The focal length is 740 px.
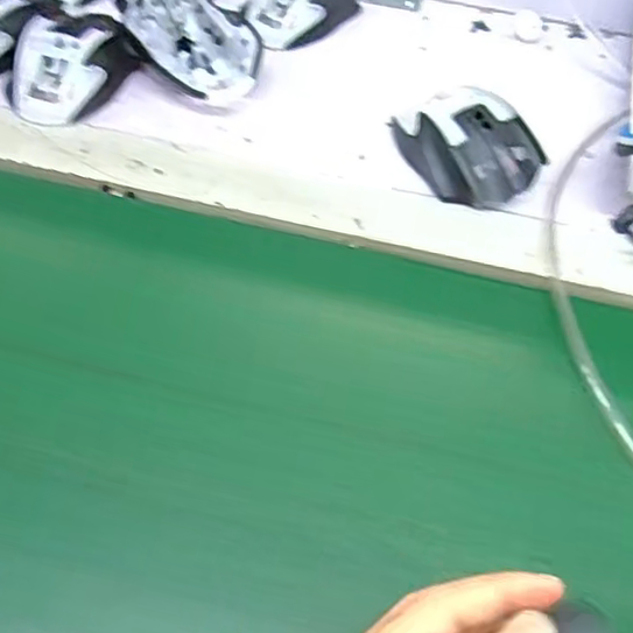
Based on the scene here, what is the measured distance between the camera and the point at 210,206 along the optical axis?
0.465 metres

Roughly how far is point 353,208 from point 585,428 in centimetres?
19.5

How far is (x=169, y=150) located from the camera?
488mm

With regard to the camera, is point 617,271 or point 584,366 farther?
point 617,271

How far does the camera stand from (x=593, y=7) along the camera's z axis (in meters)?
0.600

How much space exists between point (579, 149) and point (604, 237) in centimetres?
7.3

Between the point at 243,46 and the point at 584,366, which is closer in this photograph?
the point at 584,366

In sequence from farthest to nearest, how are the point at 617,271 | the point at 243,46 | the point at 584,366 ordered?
the point at 243,46 → the point at 617,271 → the point at 584,366

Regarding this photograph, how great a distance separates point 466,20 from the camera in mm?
617

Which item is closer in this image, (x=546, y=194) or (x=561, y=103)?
(x=546, y=194)

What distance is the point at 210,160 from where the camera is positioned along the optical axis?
0.487 meters

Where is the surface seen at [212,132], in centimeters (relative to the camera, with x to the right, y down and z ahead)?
(-7.1, -12.7, 50.7)

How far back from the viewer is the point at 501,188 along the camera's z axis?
1.518 ft

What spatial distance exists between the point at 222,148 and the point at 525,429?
0.267 meters

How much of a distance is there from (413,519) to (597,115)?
338mm

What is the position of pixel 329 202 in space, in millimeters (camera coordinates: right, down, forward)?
(8, -74, 475)

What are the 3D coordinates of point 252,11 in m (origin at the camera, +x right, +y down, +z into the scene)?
(-0.050, -0.241, 0.579)

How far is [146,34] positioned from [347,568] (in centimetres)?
39.3

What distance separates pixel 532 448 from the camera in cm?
37.1

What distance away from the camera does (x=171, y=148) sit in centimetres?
48.8

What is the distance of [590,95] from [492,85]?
0.238 feet

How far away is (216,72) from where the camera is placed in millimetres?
521

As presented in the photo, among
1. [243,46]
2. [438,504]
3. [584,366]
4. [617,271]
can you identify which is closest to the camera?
[438,504]
